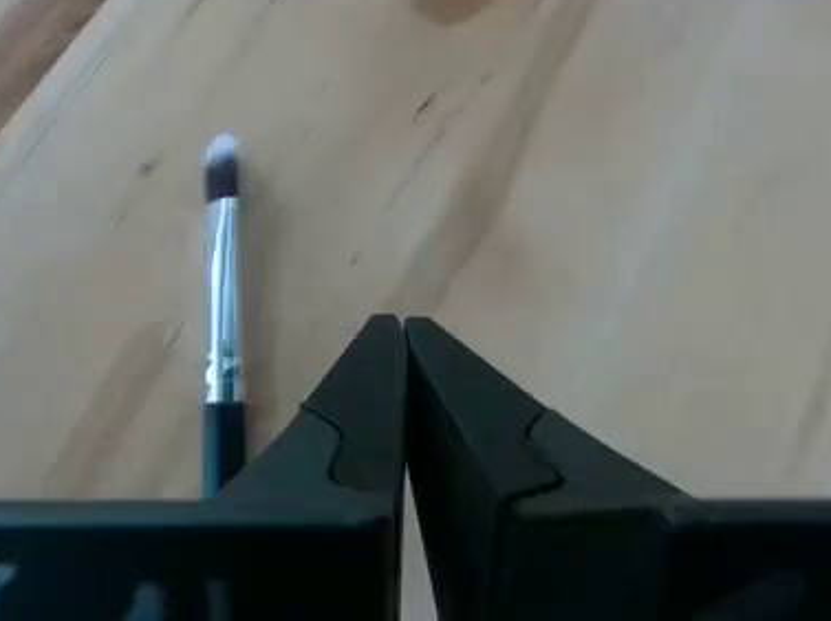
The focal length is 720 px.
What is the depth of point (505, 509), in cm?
6.0
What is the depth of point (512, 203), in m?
0.156
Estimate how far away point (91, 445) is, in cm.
13.6
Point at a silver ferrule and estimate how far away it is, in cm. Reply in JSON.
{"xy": [223, 212], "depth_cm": 14.8}
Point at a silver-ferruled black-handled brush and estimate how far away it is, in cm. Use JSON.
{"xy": [223, 412], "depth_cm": 13.7}
